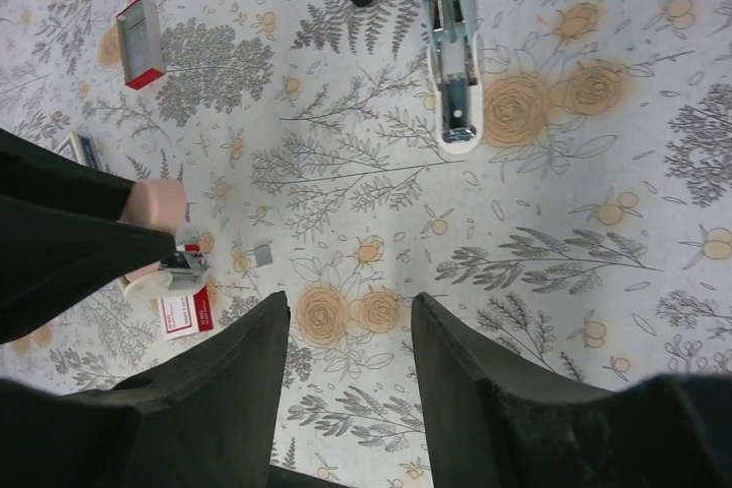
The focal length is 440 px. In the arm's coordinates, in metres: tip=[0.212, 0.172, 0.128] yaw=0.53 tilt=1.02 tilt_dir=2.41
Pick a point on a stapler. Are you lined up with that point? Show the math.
Stapler: at (452, 50)
Spot straight below the gripper: (445, 292)
Offset right in the picture: about 0.015 m
Offset up in the picture: about 0.132 m
Picture right, in the arm's axes = (cos(yaw), sin(yaw)) = (cos(0.53), sin(0.53)) = (0.863, 0.506)
Picture up, in the arm's axes = (-sin(yaw), cos(yaw)) = (-0.506, 0.863)
Move = offset right * picture right + offset up * picture up = 0.015 * (0.863, 0.506) + 0.132 * (-0.506, 0.863) = (-0.054, 0.122) m
New position = tip + move = (0.212, 0.172) + (-0.054, 0.122) = (0.158, 0.294) m
Length of the move = sqrt((-0.054)^2 + 0.122^2) = 0.133 m
Lined up (within 0.02 m)? 0.133 >= 0.02, so no
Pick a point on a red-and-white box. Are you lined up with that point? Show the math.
Red-and-white box: at (186, 310)
Spot straight below the gripper: (445, 292)
Offset right in the picture: about -0.191 m
Offset up in the picture: about -0.015 m
Picture right, in the arm's axes = (cos(yaw), sin(yaw)) = (cos(0.53), sin(0.53)) = (0.863, 0.506)
Picture up, in the arm's axes = (-sin(yaw), cos(yaw)) = (-0.506, 0.863)
Move = offset right * picture right + offset up * picture up = -0.191 * (0.863, 0.506) + (-0.015) * (-0.506, 0.863) = (-0.157, -0.110) m
New position = tip + move = (0.212, 0.172) + (-0.157, -0.110) = (0.055, 0.062) m
Length of the move = sqrt((-0.157)^2 + (-0.110)^2) = 0.192 m
Lined up (within 0.02 m)? 0.192 >= 0.02, so no
